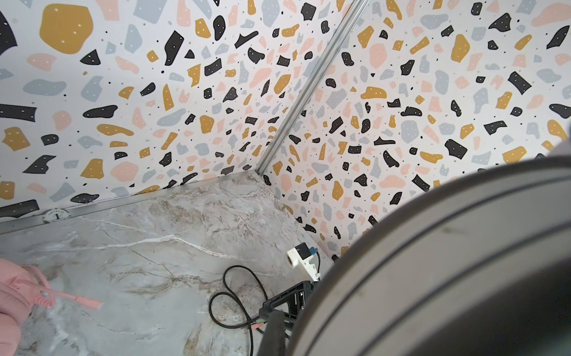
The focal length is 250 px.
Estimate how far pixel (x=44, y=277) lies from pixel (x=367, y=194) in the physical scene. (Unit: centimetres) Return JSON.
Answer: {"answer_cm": 78.0}
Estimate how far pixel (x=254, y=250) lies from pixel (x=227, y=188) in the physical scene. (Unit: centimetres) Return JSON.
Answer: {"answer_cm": 22.0}
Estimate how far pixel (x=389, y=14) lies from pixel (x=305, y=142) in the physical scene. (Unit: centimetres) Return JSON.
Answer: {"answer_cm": 43.1}
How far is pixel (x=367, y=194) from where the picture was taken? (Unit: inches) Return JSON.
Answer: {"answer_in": 32.7}
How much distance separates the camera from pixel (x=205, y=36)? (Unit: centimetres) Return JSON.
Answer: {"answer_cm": 49.6}
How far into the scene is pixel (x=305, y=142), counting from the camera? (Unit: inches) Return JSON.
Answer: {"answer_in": 36.0}
